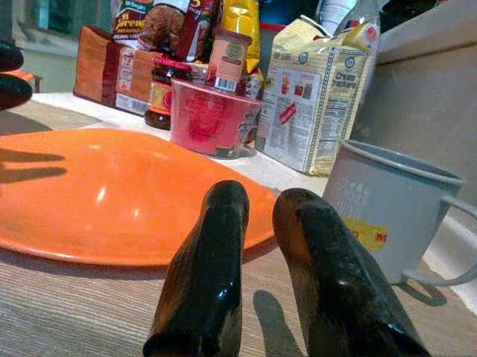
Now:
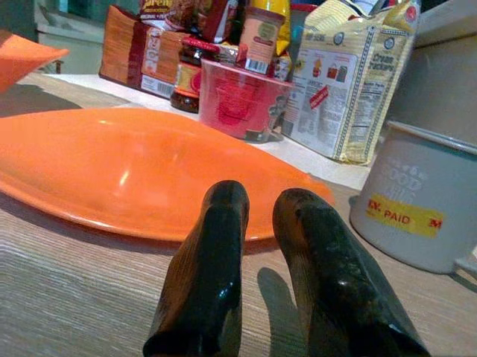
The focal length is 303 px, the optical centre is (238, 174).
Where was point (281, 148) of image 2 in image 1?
[253, 163]
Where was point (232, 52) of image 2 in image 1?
[204, 70]
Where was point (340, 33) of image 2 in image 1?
[304, 53]
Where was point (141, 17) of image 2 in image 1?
[114, 37]
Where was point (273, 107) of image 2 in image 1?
[243, 124]
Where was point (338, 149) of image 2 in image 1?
[308, 163]
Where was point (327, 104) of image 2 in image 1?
[295, 120]
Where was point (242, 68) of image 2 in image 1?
[212, 86]
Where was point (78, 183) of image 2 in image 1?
[32, 210]
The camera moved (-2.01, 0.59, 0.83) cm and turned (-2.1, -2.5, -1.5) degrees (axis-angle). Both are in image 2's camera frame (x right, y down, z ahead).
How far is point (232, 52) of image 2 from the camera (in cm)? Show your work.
Match in image 1: (204, 70)
Lens distortion: small
Corrected for the turn = (204, 70) rotated by (2.1, 2.5, 1.5) degrees = (220, 57)
Shift in x = 220 - 232 = -12 px
Pixels from centre = 220 - 238 = -18 px
Depth = (focal length · move right - pixels from centre · move ahead) / shift = (303 · (-2.01) - (-18) · 0.83) / (-12) = (-609.03 - (-14.94)) / (-12) = -594.09 / (-12) = 49.5 cm
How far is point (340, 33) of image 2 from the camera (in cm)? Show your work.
Match in image 1: (304, 53)
Lens distortion: small
Corrected for the turn = (304, 53) rotated by (2.1, 2.5, 1.5) degrees = (323, 41)
Shift in x = 323 - 340 = -17 px
Pixels from centre = 323 - 238 = 85 px
Depth = (focal length · move right - pixels from centre · move ahead) / shift = (303 · (-2.01) - 85 · 0.83) / (-17) = (-609.03 - 70.55) / (-17) = -679.58 / (-17) = 40.0 cm
